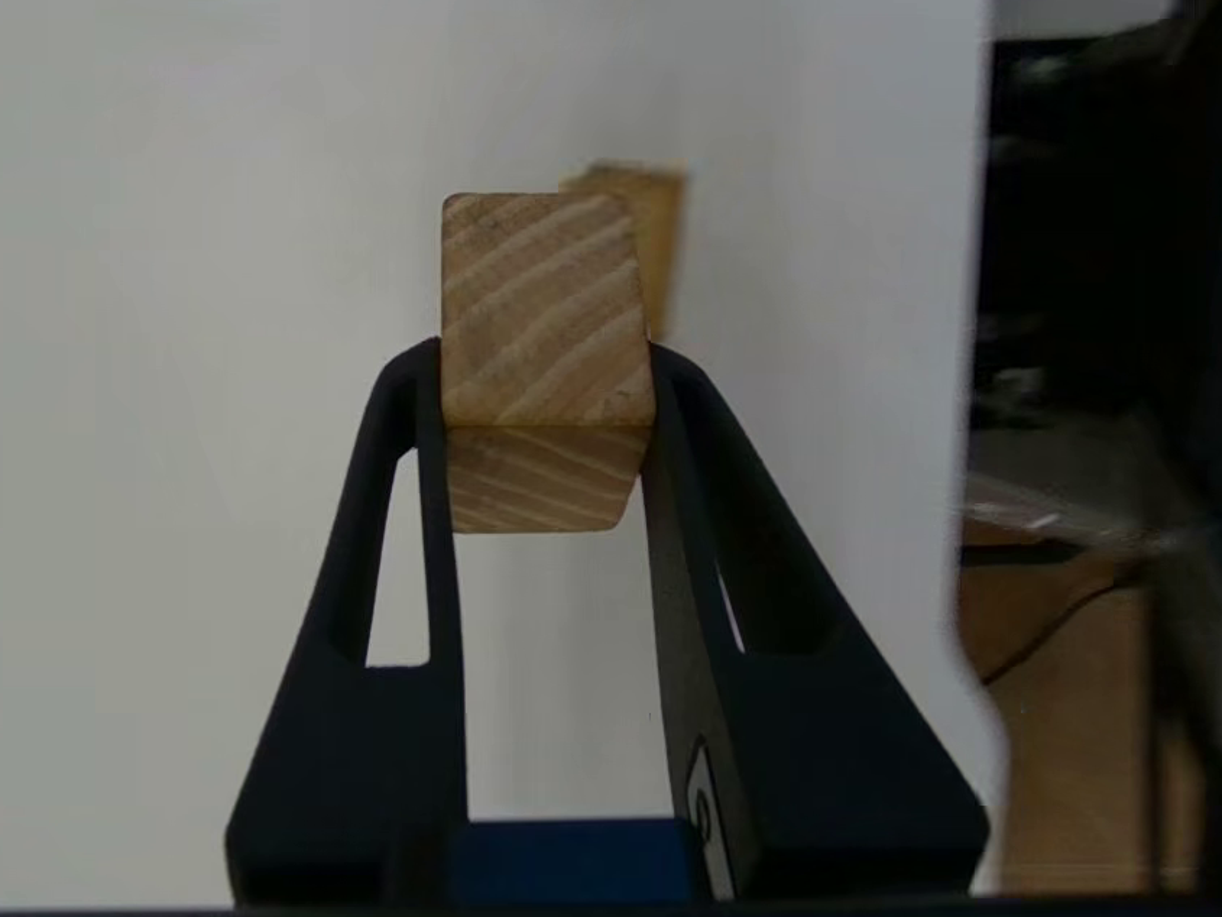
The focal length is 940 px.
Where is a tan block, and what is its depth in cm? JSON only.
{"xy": [545, 359], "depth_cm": 11.5}
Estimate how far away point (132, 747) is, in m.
0.355
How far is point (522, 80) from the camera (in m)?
0.313
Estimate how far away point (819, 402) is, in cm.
33.1
